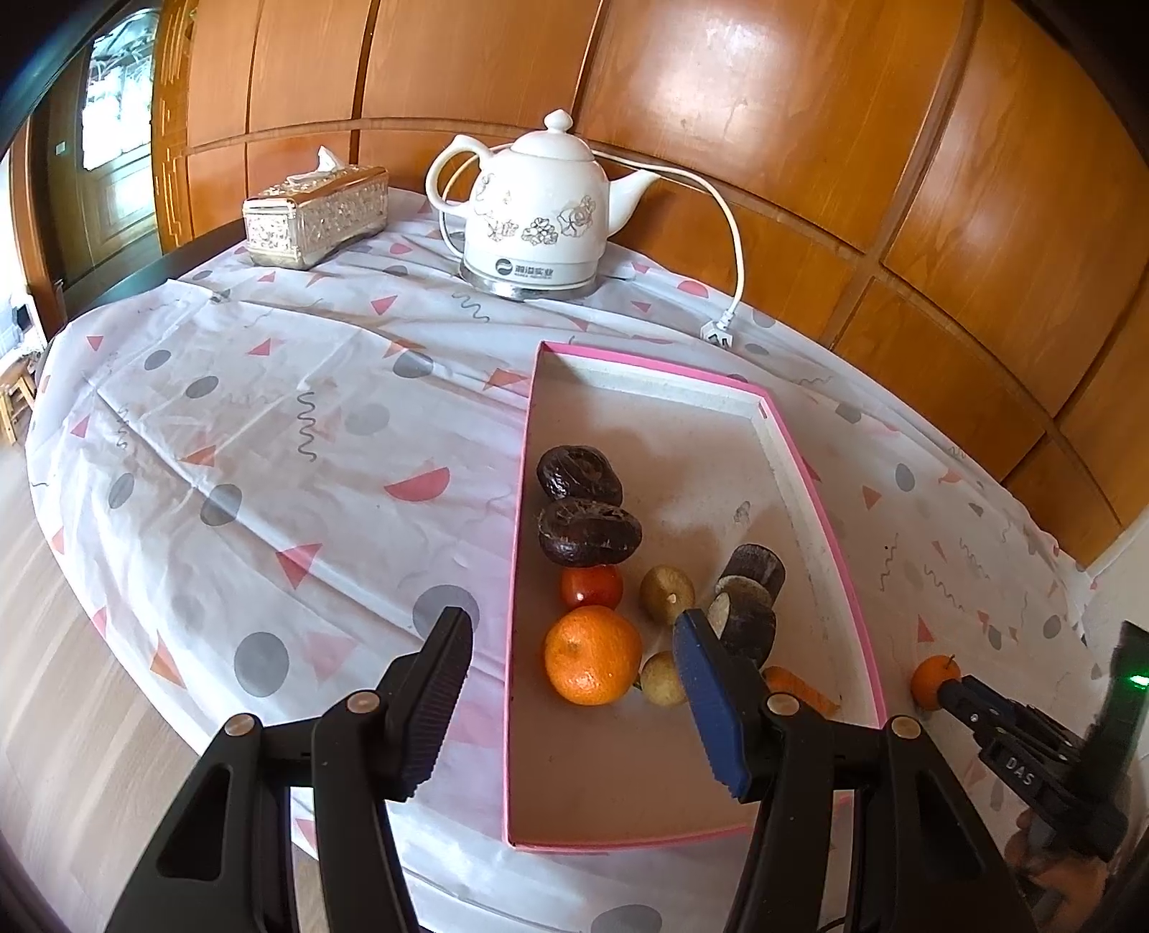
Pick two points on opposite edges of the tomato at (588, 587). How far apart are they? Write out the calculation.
Physical size ≈ 2.8 cm
Endpoints: (559, 587), (622, 587)
Apparent size = 622 - 559 = 63 px
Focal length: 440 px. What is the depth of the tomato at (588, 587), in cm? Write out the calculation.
Depth = focal length * physical size / apparent size = 440 * 2.8 / 63 = 19.6 cm
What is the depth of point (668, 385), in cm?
32.3
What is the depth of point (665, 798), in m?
0.154
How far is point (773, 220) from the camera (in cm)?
38.8
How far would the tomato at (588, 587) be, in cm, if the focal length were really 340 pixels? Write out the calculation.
Depth = focal length * physical size / apparent size = 340 * 2.8 / 63 = 15.1 cm
